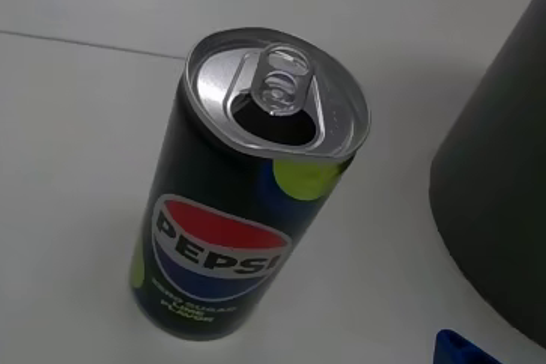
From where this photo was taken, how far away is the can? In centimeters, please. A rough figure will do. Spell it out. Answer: fifteen centimetres
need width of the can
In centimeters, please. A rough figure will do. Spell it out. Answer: five centimetres
